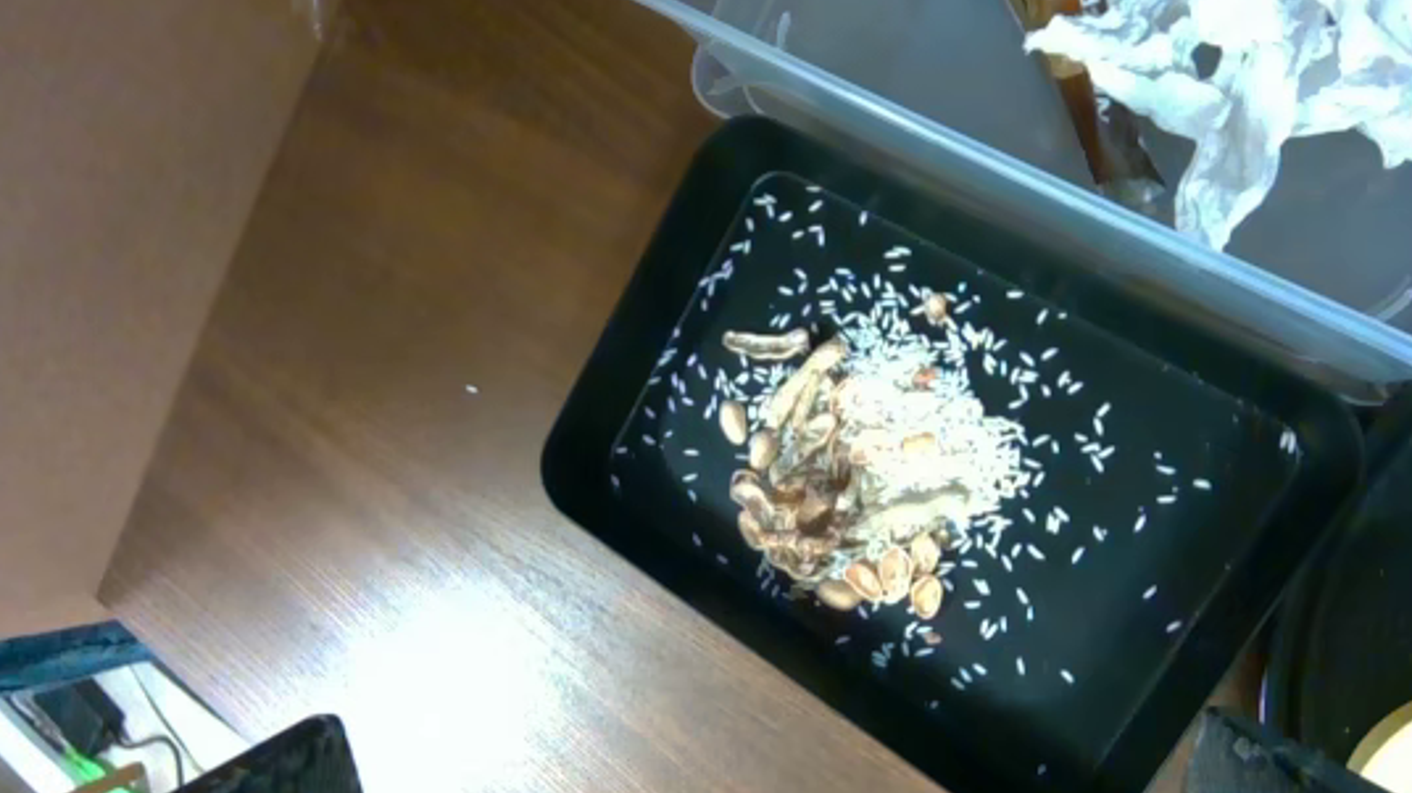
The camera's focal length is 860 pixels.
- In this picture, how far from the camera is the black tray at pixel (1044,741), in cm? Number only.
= 34
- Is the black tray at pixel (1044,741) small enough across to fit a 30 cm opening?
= yes
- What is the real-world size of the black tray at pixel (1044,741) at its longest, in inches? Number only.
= 11
